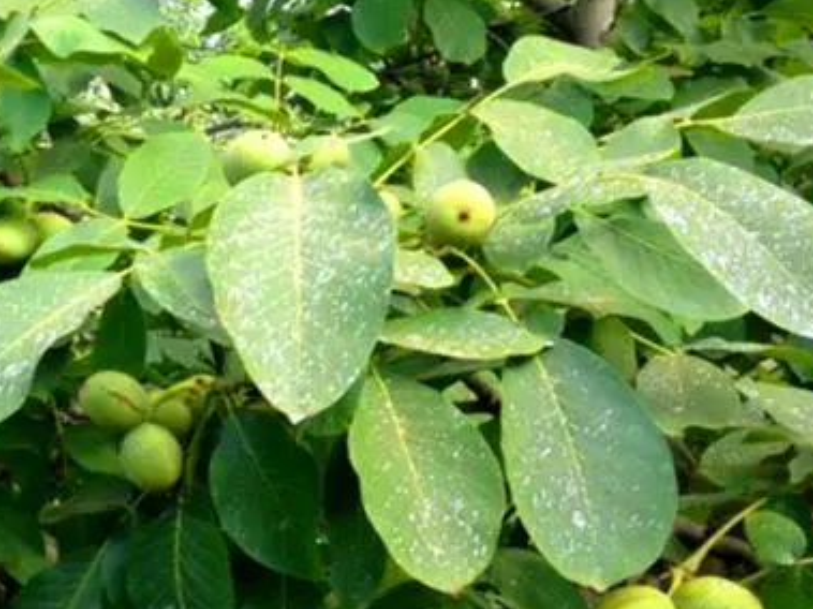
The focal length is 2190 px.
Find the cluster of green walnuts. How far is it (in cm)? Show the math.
Position in the image: (142, 425)
Endpoints: (97, 372), (183, 472)
Apparent span = √((183 - 97)² + (472 - 372)²) = 132 px
True span ≈ 7.8 cm
Distance = focal length × true span / apparent span = 2190 × 7.8 / 132 = 129.4 cm
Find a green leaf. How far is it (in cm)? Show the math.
Position in the image: (301, 281)
Endpoints: (301, 176), (303, 417)
Apparent span = √((303 - 301)² + (417 - 176)²) = 241 px
True span ≈ 11.6 cm
Distance = focal length × true span / apparent span = 2190 × 11.6 / 241 = 105.4 cm
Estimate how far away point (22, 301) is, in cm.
114.8
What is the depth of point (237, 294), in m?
1.053
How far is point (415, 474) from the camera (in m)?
1.107
